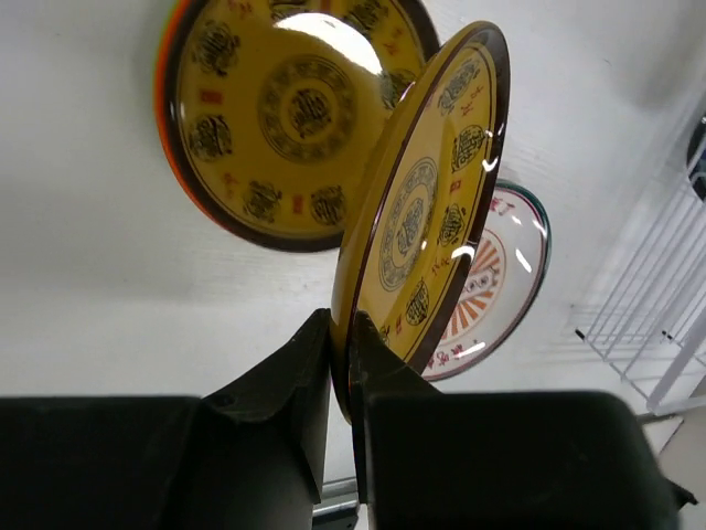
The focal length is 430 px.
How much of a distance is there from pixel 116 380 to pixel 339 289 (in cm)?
21.7

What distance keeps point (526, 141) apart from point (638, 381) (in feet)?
1.81

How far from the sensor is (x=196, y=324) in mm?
270

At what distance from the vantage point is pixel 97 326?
24.2cm

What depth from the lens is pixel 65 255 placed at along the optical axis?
0.22 metres

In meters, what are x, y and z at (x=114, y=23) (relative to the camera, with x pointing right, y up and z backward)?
(-0.105, 0.107, -0.185)

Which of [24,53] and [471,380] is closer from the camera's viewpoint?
[24,53]

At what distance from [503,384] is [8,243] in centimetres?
45.8

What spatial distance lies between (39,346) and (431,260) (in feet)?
0.70

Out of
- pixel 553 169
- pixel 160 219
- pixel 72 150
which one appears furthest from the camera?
pixel 553 169

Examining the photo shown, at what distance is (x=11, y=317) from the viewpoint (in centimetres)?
21.9

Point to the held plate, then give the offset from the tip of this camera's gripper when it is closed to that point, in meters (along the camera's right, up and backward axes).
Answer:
[425,211], offset (0.036, 0.042, -0.038)

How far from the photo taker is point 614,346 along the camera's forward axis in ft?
1.89

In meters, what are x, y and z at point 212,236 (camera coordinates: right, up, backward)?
(-0.083, 0.020, -0.249)

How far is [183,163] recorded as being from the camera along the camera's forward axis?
202mm

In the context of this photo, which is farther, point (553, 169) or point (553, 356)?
point (553, 356)

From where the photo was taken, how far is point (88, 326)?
24.0 centimetres

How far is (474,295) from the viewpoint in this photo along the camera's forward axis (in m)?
0.37
